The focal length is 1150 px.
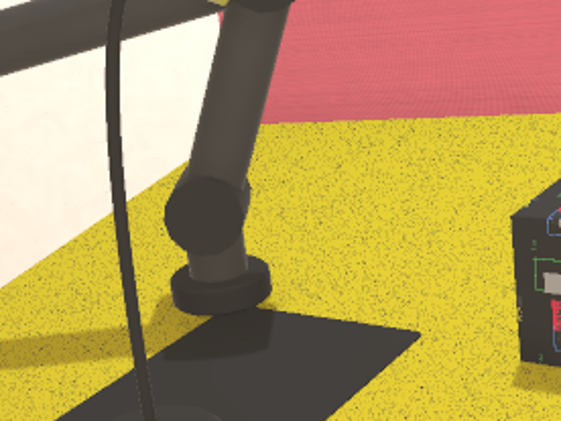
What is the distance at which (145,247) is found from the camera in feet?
5.392

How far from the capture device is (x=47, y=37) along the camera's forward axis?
1268mm

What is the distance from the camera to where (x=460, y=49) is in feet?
6.845

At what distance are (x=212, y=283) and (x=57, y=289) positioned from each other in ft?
0.869

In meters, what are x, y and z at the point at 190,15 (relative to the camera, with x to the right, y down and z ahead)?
(-0.101, -0.218, 1.277)

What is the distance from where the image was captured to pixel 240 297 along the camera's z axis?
135.7 centimetres

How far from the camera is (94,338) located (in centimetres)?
134.6

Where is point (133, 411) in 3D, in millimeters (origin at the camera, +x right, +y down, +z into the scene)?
(-144, 196, 1111)

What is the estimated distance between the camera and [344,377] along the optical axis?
45.99 inches

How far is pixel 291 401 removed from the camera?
1131 millimetres

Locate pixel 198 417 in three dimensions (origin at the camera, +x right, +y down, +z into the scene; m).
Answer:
(-0.078, 0.197, 1.083)

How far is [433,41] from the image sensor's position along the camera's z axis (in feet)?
6.885

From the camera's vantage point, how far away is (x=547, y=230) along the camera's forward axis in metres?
1.095
